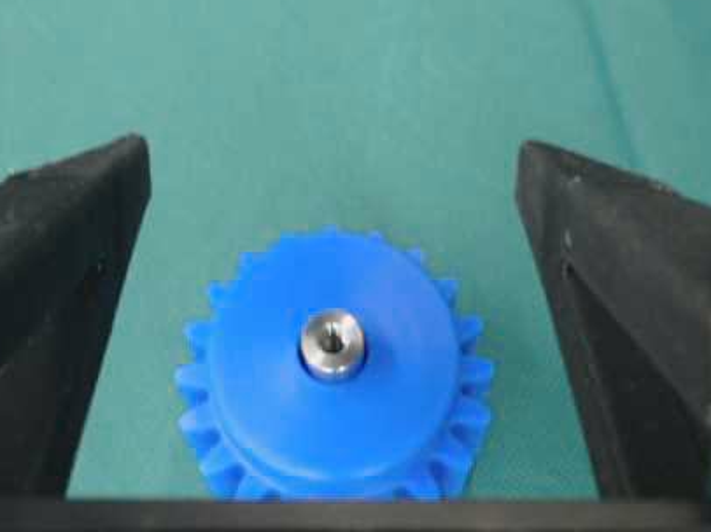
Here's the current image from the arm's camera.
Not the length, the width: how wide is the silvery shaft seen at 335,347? ~1.3 centimetres
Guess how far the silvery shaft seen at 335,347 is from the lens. ~21.8 centimetres
